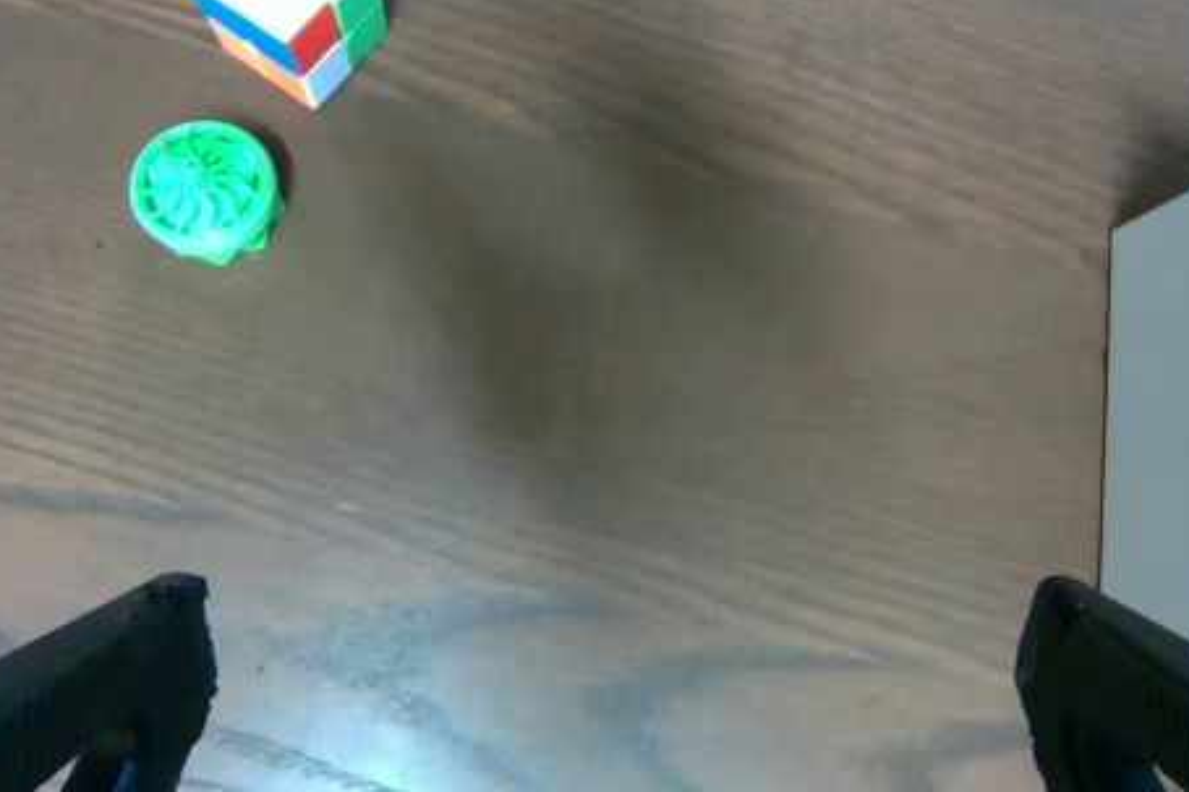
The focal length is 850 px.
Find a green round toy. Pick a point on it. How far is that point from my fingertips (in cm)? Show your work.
Where the fingertips would meet: pixel (595, 623), depth ≈ 9.5 cm
Green round toy: pixel (207, 202), depth ≈ 31.4 cm
Ahead = object depth − fingertip depth = 31.4 − 9.5 = 21.9 cm
Right of the fingertips ≈ -14.6 cm
Down from the fingertips ≈ -7.9 cm
Distance = √(ahead² + right² + down²) = √(21.9² + (-14.6)² + (-7.9)²) = 27.5 cm
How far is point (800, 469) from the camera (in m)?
0.34
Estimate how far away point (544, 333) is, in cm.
34.3
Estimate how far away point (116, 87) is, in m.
0.35
